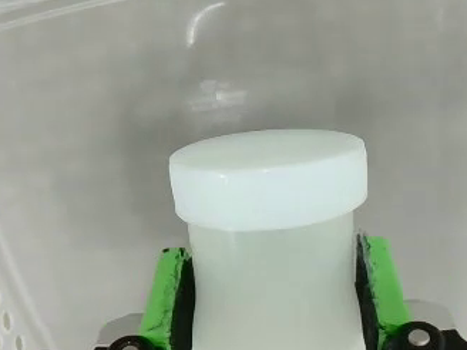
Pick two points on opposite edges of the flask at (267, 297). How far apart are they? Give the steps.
Actual size ≈ 4.2 cm
Edges: (196, 299), (354, 295)
Apparent size = √((354 - 196)² + (299 - 295)²) = 158 px
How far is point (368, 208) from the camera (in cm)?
17.7
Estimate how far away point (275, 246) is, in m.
0.123
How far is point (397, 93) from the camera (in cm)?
16.1
